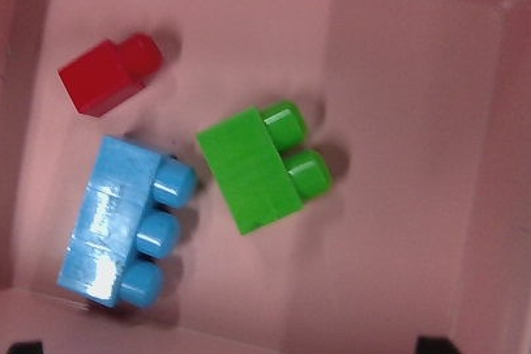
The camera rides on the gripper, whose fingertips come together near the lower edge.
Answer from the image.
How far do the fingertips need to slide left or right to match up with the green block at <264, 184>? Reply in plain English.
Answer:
Something like 3 cm to the right.
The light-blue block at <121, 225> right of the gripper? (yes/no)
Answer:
no
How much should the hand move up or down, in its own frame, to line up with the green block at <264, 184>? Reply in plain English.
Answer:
1 cm up in the wrist view.
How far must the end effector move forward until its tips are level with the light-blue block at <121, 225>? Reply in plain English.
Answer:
19 cm ahead.
